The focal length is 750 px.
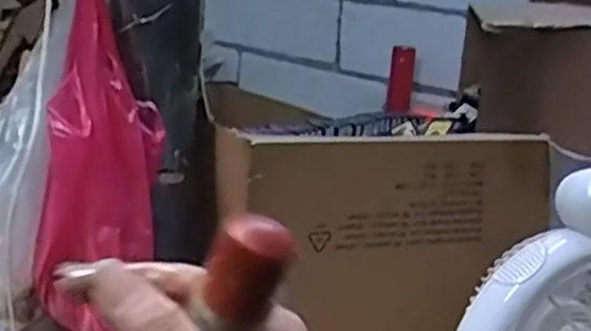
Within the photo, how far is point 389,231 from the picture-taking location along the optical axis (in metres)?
0.793

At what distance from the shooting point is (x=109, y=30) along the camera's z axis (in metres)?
0.653

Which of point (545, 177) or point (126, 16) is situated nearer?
point (126, 16)

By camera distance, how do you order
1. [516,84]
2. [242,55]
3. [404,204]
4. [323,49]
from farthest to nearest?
[242,55], [323,49], [516,84], [404,204]

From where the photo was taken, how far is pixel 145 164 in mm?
658

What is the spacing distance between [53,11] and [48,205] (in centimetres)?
17.1

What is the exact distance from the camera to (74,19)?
66.0 centimetres

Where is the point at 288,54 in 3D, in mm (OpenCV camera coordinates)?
(-20, -335, 2270)

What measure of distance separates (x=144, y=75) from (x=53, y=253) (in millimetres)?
172

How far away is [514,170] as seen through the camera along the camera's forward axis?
0.833 m

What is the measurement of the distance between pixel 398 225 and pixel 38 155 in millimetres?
362

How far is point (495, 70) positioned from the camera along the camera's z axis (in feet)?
4.013

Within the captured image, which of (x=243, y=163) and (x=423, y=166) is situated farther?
(x=423, y=166)

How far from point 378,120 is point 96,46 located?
122.7cm

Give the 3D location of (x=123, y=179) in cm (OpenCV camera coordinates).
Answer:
(-14.4, 1.1, 64.4)

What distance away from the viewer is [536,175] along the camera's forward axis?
84.2cm

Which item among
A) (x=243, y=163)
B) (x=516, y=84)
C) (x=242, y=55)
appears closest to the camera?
(x=243, y=163)

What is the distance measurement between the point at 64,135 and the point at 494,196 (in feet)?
1.510

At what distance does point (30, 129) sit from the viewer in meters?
0.671

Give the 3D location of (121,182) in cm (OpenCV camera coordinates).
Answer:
(-14.5, 1.4, 64.3)

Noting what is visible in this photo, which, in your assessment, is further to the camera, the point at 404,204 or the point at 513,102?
the point at 513,102

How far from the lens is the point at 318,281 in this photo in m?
0.955

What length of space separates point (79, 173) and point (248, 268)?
42.9 cm
